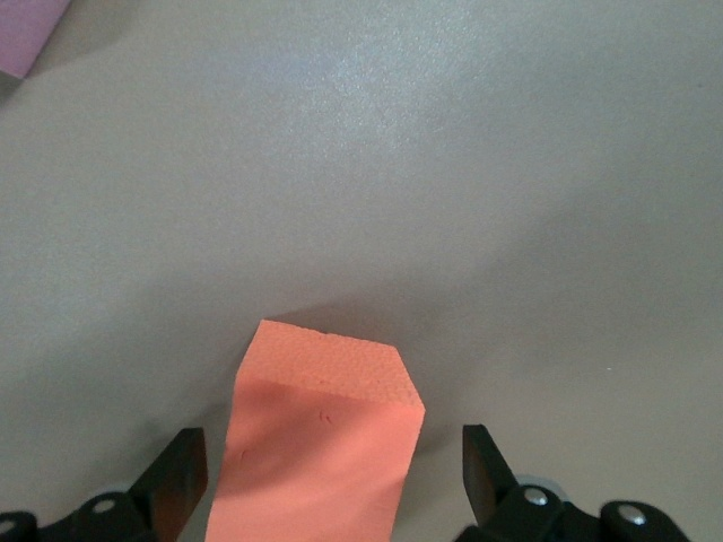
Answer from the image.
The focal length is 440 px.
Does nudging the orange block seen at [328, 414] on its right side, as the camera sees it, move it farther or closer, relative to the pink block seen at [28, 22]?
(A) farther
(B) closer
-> (B)
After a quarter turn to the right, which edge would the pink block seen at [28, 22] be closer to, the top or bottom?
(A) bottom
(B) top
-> (B)
